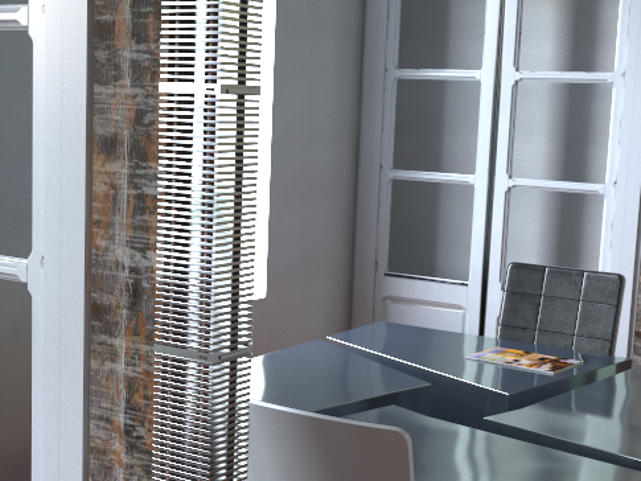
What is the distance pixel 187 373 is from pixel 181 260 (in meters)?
0.17

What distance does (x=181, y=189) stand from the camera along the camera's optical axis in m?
1.75

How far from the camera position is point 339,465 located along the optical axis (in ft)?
6.87

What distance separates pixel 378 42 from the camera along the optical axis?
16.7 feet

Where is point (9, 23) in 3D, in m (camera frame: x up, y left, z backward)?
(0.37, 0.52, -1.97)

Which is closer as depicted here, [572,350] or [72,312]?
[72,312]

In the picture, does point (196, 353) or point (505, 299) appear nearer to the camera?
point (196, 353)

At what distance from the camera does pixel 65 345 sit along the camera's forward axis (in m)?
1.94

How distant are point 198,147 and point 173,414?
0.41 m

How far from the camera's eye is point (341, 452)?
6.83 ft

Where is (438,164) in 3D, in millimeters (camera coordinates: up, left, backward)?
(346, -535, -5388)

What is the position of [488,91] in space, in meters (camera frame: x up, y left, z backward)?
(0.61, -0.69, -4.86)

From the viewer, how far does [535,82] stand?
512 cm

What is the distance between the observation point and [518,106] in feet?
16.9

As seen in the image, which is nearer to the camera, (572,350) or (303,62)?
(572,350)

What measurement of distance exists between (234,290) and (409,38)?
3.82m

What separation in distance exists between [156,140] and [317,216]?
3189 millimetres

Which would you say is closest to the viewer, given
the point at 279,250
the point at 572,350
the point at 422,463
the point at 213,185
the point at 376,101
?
the point at 213,185

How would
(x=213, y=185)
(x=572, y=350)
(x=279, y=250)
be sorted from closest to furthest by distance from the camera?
(x=213, y=185) → (x=572, y=350) → (x=279, y=250)

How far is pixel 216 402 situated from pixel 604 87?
3.59 meters

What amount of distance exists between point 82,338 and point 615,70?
10.4 feet

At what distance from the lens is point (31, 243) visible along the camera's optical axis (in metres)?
2.00

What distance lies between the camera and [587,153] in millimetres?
5026
